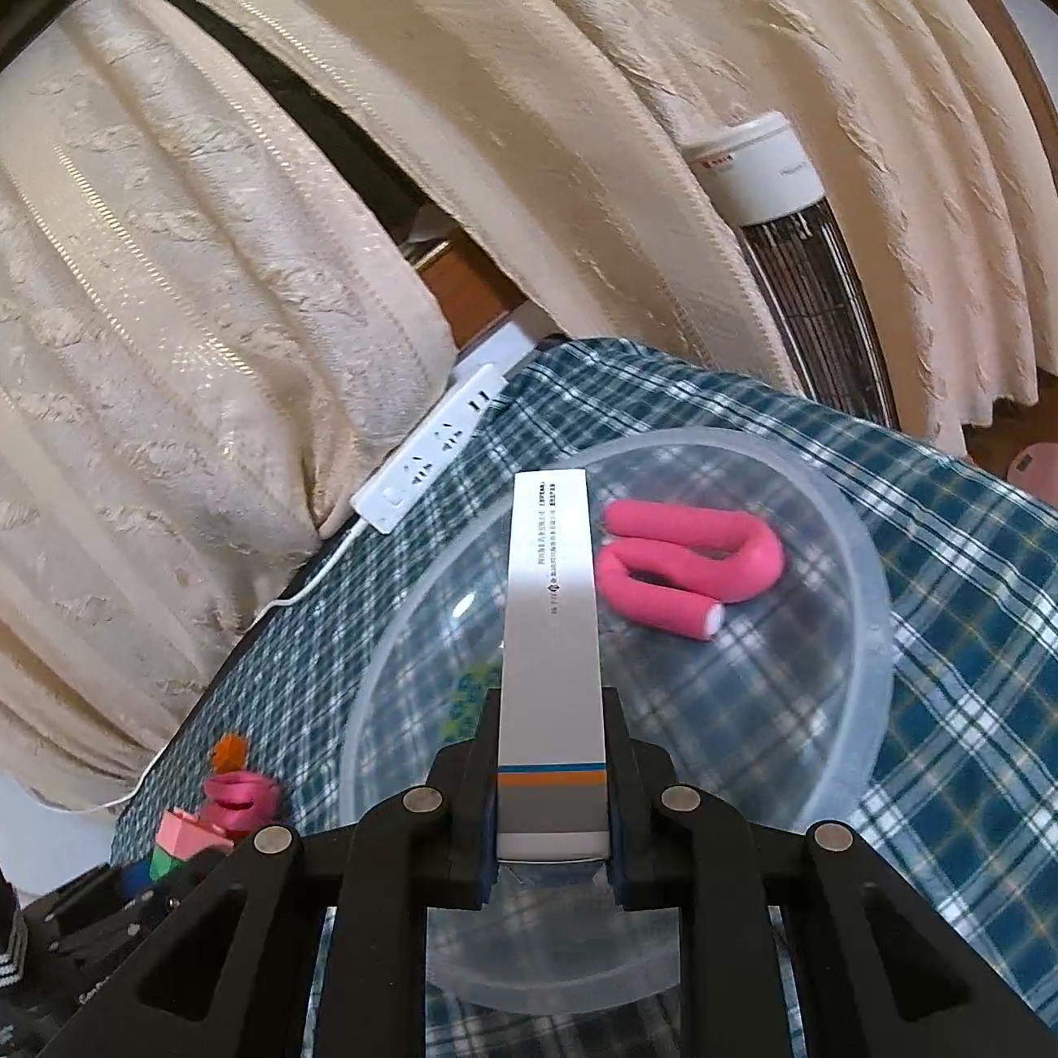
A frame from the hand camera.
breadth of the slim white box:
21mm
